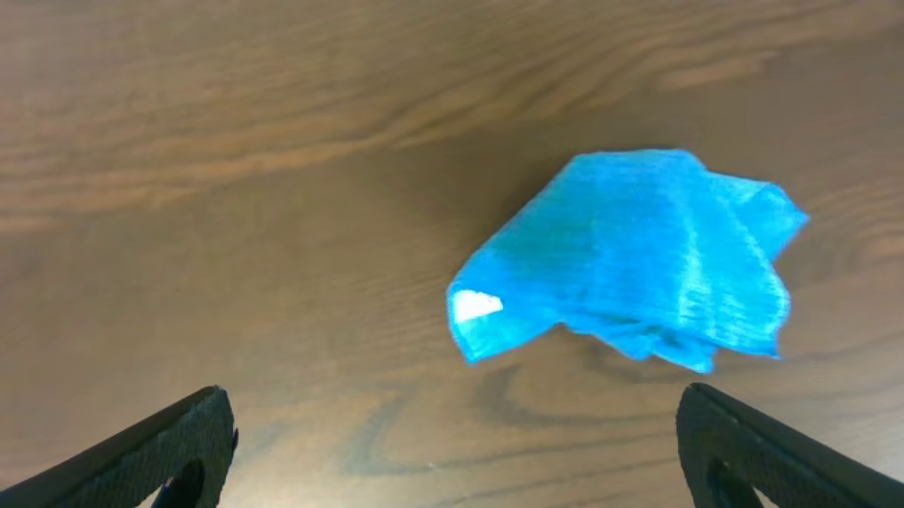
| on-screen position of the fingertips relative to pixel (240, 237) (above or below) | Below. |
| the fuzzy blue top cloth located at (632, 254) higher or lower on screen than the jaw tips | Higher. |
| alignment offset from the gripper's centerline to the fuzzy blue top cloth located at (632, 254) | 12.1 centimeters right / 5.7 centimeters down. |
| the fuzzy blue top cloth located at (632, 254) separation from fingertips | 24.6 centimeters. |
